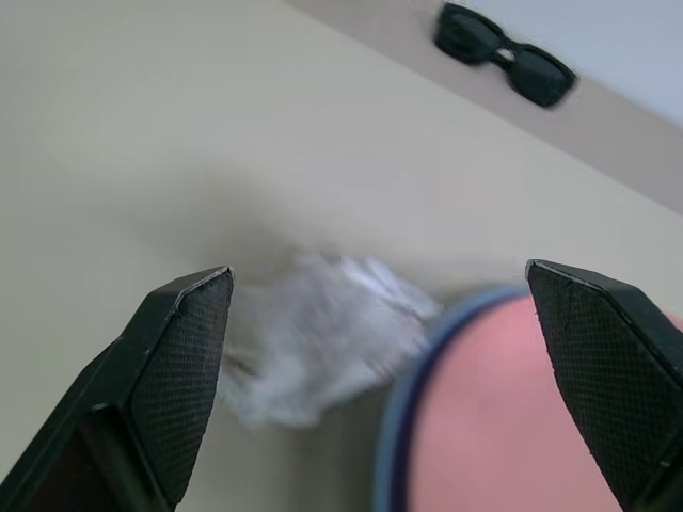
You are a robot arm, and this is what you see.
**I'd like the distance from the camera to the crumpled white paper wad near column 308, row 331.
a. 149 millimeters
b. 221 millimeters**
a. 149 millimeters

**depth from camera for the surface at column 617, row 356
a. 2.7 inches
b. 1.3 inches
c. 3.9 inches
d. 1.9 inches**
a. 2.7 inches

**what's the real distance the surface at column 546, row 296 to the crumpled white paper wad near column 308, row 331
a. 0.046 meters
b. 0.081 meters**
b. 0.081 meters

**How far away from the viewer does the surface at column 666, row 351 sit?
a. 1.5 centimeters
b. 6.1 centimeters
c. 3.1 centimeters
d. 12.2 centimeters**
b. 6.1 centimeters

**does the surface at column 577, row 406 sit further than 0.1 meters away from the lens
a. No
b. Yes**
a. No

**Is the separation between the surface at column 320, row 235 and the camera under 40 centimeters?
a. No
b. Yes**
b. Yes

